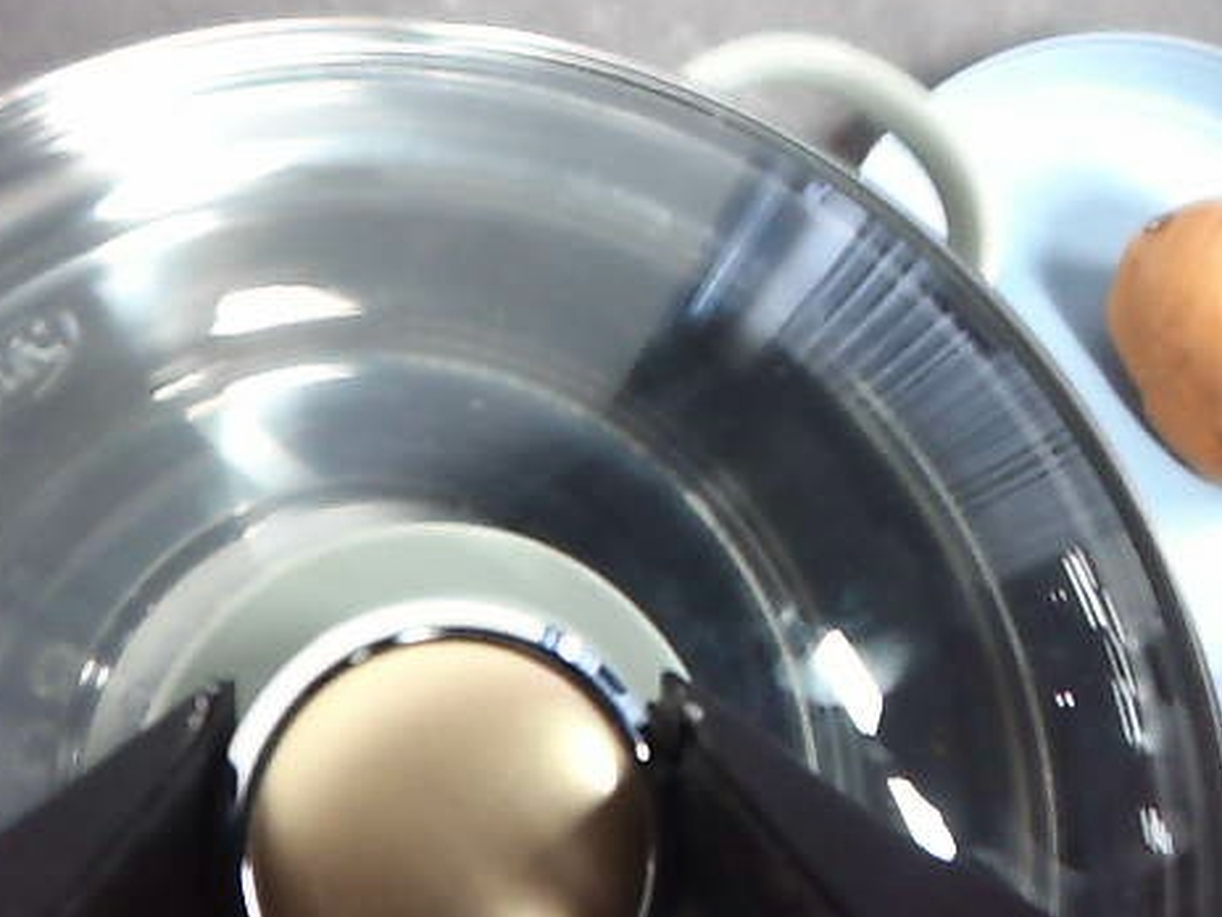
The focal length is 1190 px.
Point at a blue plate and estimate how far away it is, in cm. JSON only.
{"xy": [1094, 133], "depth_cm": 34.8}
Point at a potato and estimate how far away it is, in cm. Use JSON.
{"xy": [1189, 301], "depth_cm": 29.7}
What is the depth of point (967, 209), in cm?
21.6
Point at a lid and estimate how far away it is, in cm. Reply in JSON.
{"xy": [246, 341], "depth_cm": 18.2}
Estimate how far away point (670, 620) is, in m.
0.189
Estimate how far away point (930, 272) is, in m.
0.182
